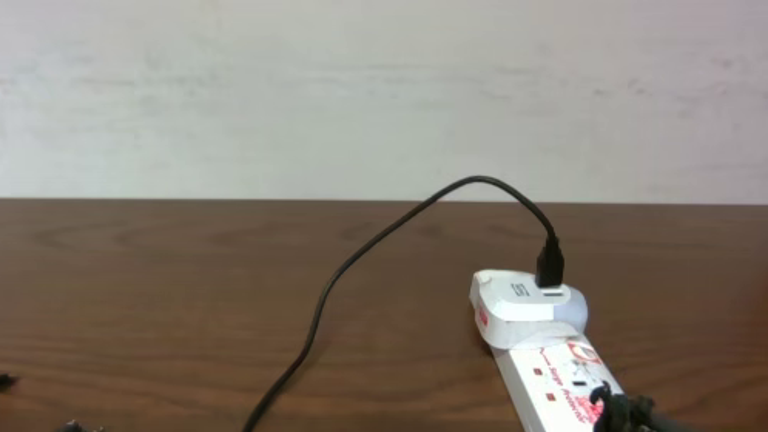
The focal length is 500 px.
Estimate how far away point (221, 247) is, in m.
0.515
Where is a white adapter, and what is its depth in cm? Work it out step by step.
Position in the image: (532, 318)
Opposite edges: (514, 402), (601, 363)
Size in the image = √((601 - 514)² + (402 - 363)²) = 95 px
True size ≈ 6.1 cm
Depth = focal length · true size / size in the image = 500 · 6.1 / 95 = 32.1 cm
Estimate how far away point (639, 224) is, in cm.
55.8
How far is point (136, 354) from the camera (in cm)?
37.2
